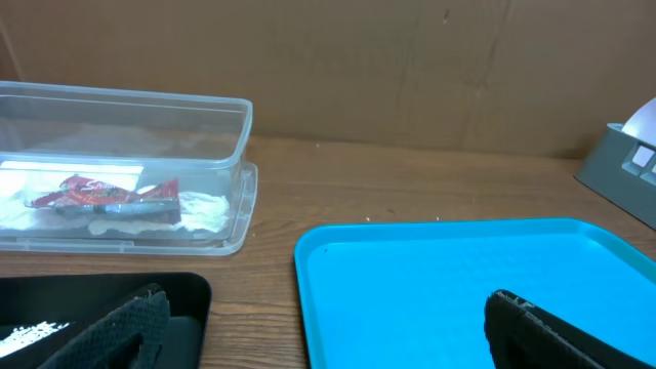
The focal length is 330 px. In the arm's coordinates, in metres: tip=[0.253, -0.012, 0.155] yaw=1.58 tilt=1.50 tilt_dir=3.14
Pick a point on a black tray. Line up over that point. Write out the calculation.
Black tray: pixel (51, 298)
Spot straight below the gripper: below the picture
Offset right in the picture ≈ -0.190 m
Offset up in the picture ≈ 0.105 m
Picture right, in the arm's axes = (cos(yaw), sin(yaw)) = (cos(1.58), sin(1.58)) = (-0.009, 1.000)
Picture up, in the arm's axes = (-sin(yaw), cos(yaw)) = (-1.000, -0.009)
Move = offset right × picture right + offset up × picture up = -0.190 × (-0.009, 1.000) + 0.105 × (-1.000, -0.009) = (-0.103, -0.191) m
New position = tip + move = (0.253, -0.012) + (-0.103, -0.191) = (0.150, -0.203) m
Length of the move = √((-0.103)² + (-0.191)²) = 0.217 m
Lined up before the move (within 0.02 m)? 0.217 ≥ 0.02, so no
